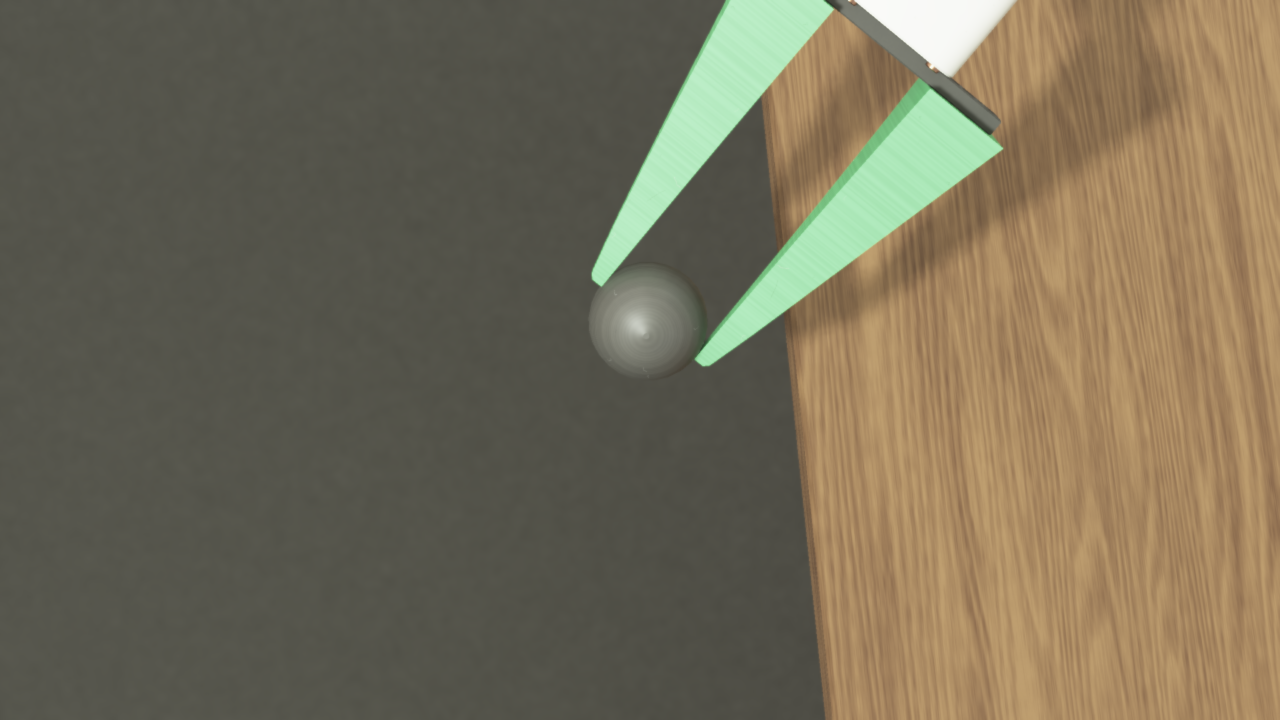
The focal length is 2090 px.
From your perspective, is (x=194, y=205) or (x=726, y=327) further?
(x=194, y=205)

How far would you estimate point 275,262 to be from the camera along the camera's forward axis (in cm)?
148.5

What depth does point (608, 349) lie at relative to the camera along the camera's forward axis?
68.7 cm

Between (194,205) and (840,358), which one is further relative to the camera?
(194,205)

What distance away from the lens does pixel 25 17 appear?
1.520m

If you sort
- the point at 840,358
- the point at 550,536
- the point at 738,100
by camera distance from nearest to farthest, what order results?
the point at 738,100 → the point at 840,358 → the point at 550,536

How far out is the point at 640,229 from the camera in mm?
687

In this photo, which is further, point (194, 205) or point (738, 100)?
point (194, 205)

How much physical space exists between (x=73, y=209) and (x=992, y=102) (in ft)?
2.739

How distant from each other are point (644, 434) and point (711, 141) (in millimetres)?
799

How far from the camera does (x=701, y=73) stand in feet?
2.189

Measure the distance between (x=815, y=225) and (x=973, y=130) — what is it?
2.34 inches

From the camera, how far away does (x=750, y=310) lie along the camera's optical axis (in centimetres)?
69.2

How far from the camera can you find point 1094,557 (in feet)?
2.706

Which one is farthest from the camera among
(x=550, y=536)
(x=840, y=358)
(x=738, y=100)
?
(x=550, y=536)

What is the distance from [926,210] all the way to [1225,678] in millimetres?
220

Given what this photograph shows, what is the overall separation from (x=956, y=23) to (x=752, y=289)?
0.109 metres

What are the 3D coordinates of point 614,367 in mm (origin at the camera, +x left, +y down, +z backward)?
(8, 2, -694)

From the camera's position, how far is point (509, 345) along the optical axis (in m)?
1.475

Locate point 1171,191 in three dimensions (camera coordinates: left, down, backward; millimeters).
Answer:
(-218, -69, -856)

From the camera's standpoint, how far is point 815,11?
65.5 cm

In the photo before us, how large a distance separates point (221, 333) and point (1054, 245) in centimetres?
77.8

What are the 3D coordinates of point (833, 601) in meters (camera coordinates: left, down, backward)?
(-0.076, 0.095, -0.820)
